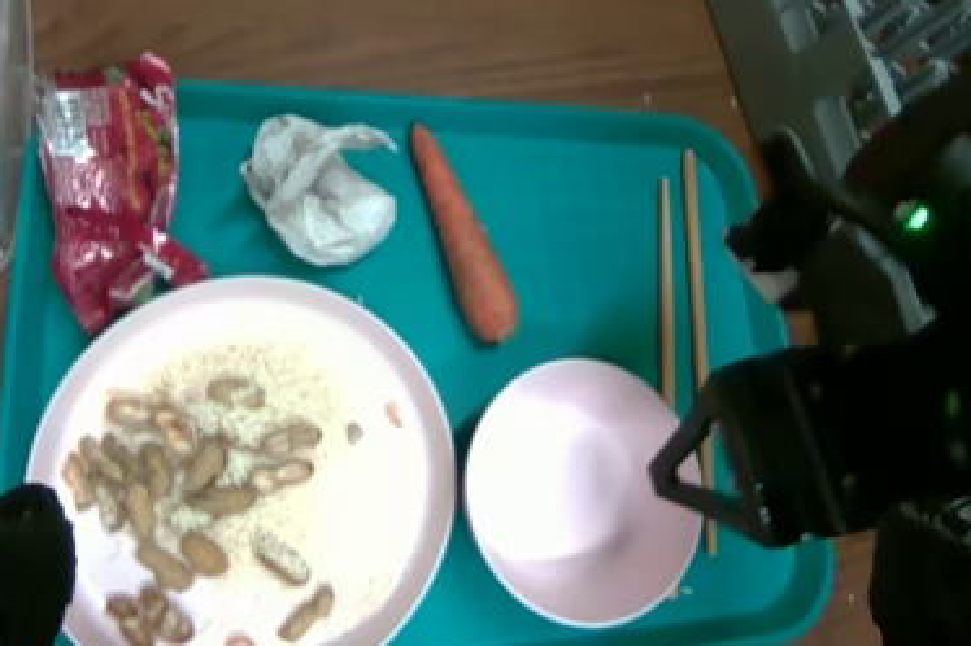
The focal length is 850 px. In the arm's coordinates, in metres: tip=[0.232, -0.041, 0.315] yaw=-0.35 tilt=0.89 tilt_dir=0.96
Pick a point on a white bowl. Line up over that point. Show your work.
White bowl: pixel (585, 540)
Going straight down, the gripper lands at: (253, 566)
Offset right in the picture ≈ 0.160 m
Offset up in the picture ≈ 0.014 m
Picture right, in the arm's axes = (cos(yaw), sin(yaw)) = (cos(-0.35), sin(-0.35)) = (0.939, -0.343)
Picture up, in the arm's axes = (-sin(yaw), cos(yaw)) = (0.343, 0.939)
Move = offset right · picture right + offset up · picture up = 0.160 · (0.939, -0.343) + 0.014 · (0.343, 0.939) = (0.155, -0.042) m
Target = tip + move = (0.232, -0.041) + (0.155, -0.042) = (0.387, -0.083) m
Distance to move = √(0.155² + (-0.042)²) = 0.161 m
Already lined up (within 0.02 m)? 0.161 ≥ 0.02, so no
